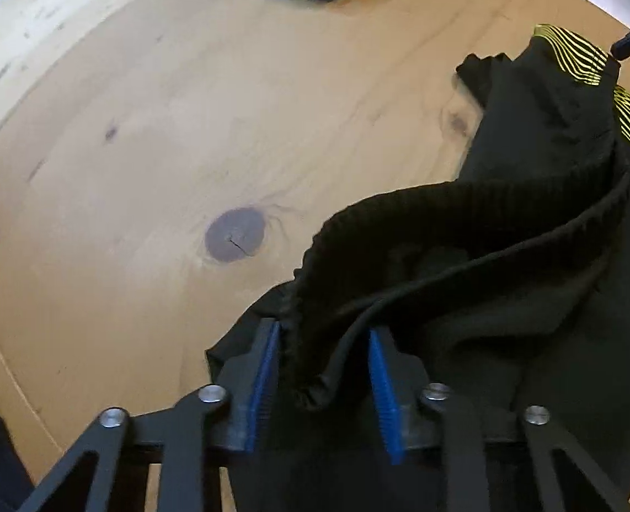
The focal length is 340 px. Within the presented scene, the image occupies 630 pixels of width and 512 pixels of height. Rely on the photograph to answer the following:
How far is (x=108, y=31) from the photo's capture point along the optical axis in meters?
0.268

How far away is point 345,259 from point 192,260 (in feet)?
0.258

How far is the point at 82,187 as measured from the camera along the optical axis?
18.6 cm

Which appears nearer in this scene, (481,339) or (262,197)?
(481,339)

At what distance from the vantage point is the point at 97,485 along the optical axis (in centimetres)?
4.6

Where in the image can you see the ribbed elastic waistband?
[446,218]

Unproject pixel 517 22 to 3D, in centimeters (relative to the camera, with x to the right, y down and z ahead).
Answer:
(17.3, -19.8, 20.2)

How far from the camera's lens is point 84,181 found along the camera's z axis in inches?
7.39

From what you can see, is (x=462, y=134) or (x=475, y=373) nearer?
(x=475, y=373)

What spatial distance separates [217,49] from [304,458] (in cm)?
26.3

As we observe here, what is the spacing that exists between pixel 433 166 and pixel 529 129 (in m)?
0.070

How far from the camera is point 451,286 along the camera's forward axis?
11.5 centimetres

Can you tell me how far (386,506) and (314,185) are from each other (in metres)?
0.147

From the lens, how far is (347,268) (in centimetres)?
12.4

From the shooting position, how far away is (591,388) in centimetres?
10.9

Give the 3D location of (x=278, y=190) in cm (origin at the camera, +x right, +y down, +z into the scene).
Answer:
(-1.8, -3.2, 16.6)

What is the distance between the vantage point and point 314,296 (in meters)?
0.118

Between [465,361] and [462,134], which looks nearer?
[465,361]
